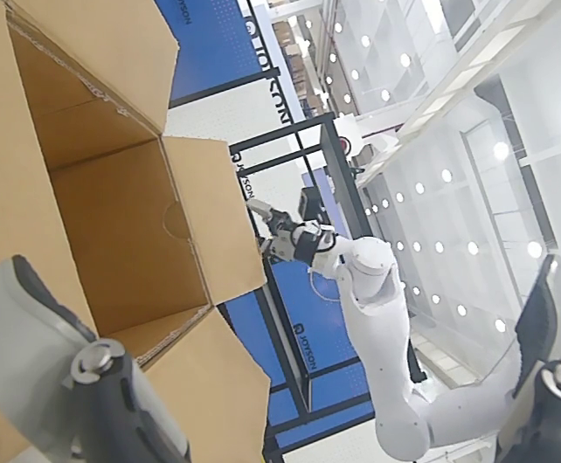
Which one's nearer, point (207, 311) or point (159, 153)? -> Point (207, 311).
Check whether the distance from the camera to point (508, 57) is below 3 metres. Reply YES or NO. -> NO.
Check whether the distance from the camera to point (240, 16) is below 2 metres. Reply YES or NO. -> NO.
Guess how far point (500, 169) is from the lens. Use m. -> 5.78 metres.
